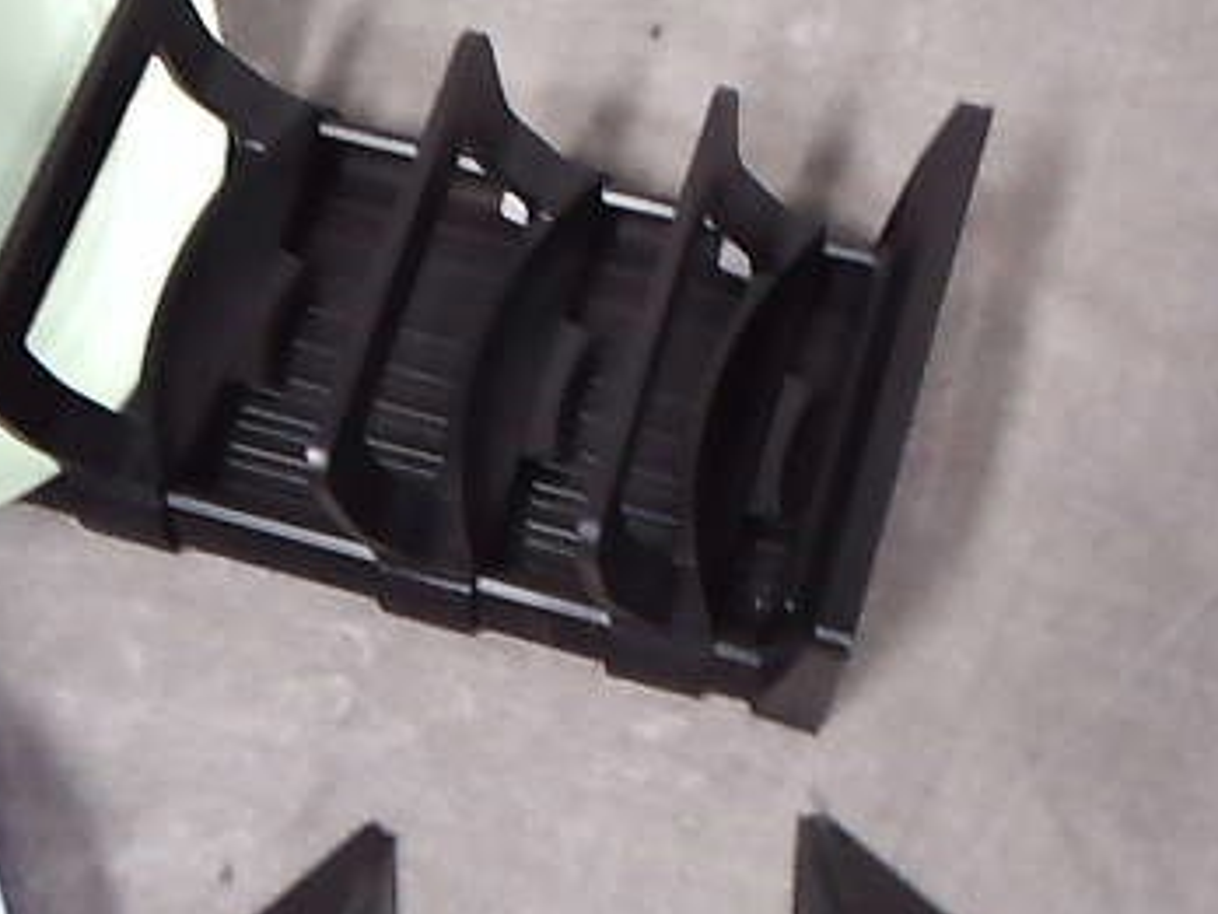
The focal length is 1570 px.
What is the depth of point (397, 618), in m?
0.371
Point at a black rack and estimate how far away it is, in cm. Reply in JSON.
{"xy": [463, 379], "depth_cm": 35.2}
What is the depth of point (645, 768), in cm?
35.7
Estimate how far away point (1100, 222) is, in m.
0.394
